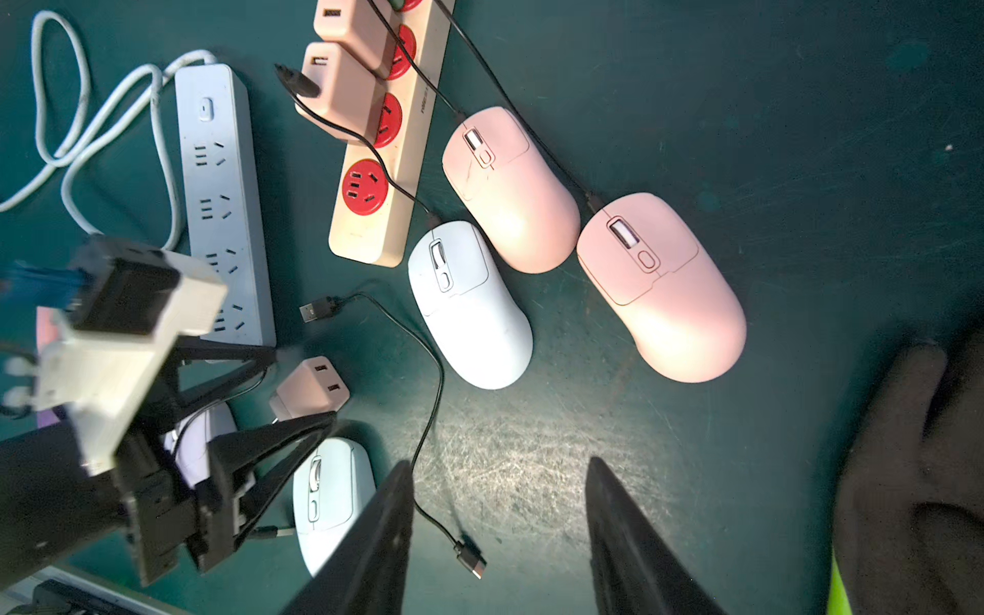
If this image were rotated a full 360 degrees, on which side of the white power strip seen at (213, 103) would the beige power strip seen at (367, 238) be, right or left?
right
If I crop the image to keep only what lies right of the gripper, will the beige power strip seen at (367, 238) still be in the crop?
no
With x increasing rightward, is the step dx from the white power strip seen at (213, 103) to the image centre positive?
yes
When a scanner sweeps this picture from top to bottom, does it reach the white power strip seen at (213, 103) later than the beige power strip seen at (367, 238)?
no
